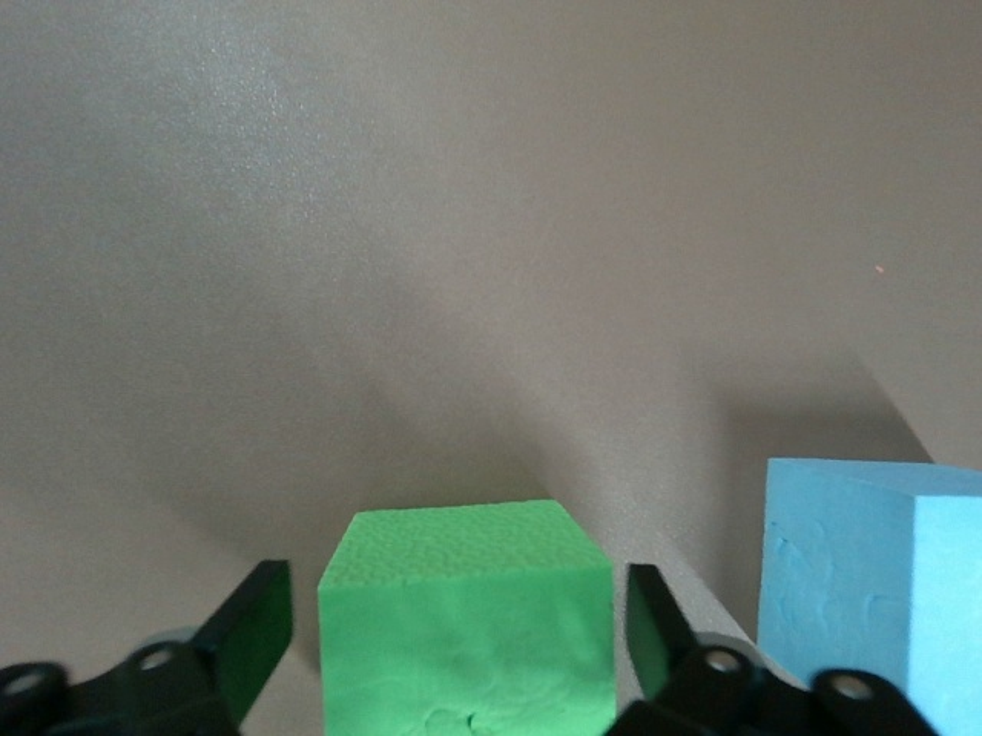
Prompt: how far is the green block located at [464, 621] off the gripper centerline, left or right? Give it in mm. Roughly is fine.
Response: 4 mm right

